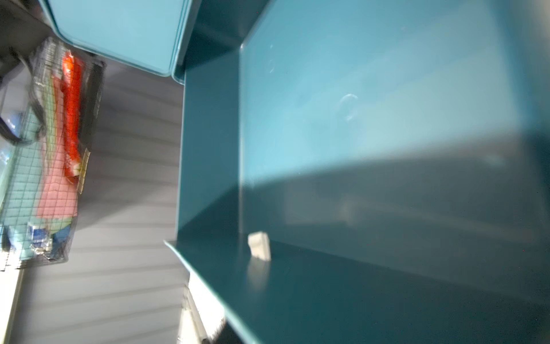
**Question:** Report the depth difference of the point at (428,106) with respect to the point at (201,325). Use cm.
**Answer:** Approximately -34.8 centimetres.

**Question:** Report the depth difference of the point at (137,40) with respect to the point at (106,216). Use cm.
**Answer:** Approximately -34.7 centimetres.

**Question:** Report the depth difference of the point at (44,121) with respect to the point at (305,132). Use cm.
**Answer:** Approximately 18.0 centimetres.

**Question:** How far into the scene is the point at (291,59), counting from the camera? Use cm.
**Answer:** Approximately 15.1 centimetres.

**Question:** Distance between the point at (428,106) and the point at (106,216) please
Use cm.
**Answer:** Approximately 64.8 centimetres.

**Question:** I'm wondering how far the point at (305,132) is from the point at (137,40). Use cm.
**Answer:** Approximately 14.3 centimetres.

